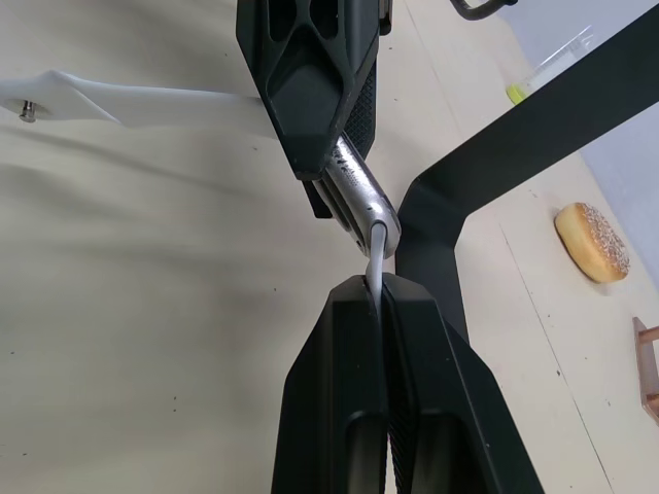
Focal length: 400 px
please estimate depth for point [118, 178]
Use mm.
152 mm.
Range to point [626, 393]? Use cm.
34 cm.
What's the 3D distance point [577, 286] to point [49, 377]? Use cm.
42 cm.
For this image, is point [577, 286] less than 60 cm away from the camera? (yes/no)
Yes.
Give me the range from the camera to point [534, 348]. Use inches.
11 in.
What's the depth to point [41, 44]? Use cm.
16 cm.
